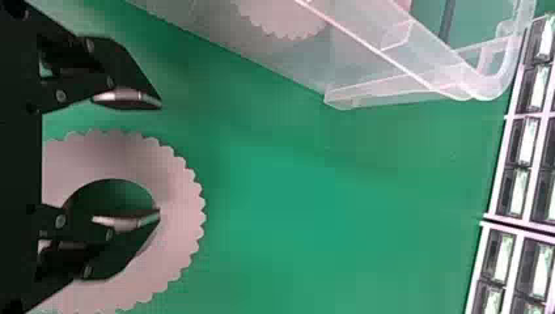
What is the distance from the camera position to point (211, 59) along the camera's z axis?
226 millimetres

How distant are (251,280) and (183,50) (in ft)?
0.66

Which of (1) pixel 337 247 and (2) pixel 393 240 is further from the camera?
(2) pixel 393 240

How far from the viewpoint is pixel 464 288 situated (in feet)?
1.38

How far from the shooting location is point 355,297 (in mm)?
314

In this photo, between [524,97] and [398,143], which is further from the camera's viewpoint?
[524,97]

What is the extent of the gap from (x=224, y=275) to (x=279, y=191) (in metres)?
0.09

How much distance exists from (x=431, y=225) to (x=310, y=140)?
0.736 feet

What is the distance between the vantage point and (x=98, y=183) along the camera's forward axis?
195mm

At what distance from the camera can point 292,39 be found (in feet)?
0.58

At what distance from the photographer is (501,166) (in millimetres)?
430

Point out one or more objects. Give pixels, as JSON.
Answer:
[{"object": "toothed gray ring", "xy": [179, 216]}]

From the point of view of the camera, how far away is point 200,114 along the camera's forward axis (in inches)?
8.87

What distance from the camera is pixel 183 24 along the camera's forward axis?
205 millimetres

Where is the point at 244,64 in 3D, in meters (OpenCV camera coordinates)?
(-0.029, -0.080, 0.239)

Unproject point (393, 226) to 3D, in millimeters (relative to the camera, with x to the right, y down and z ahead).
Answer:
(138, 81, 338)

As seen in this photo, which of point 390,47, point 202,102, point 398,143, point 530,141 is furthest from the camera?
point 530,141

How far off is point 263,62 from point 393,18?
12.3 cm
